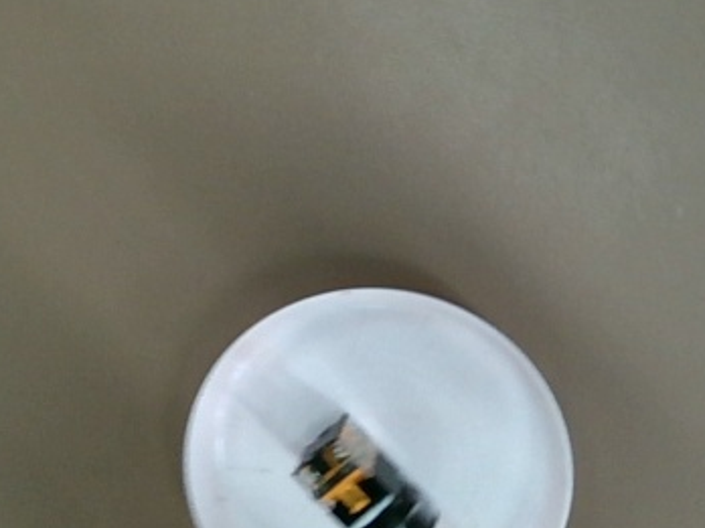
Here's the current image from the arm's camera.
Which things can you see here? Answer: A white plate and a small black and orange object
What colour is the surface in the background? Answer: Greyish brown
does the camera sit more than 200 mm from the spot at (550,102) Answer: yes
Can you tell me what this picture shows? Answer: A small, blurry object rests on a round dish, which sits on a plain surface and is partly cut off by the bottom of the picture.
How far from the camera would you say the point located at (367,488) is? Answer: 351 mm
